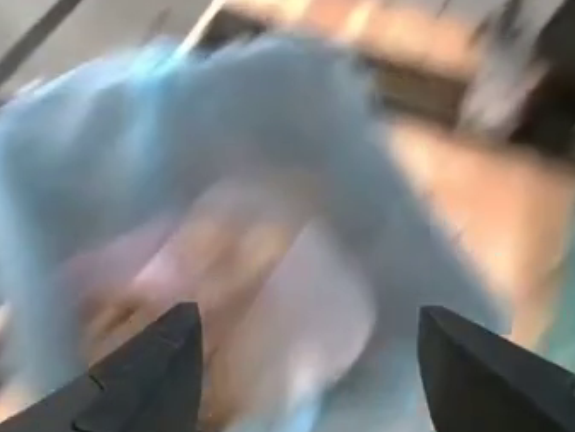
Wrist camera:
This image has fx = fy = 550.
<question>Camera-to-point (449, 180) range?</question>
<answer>554 mm</answer>
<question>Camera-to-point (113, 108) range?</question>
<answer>273 mm</answer>
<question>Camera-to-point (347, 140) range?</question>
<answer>283 mm</answer>
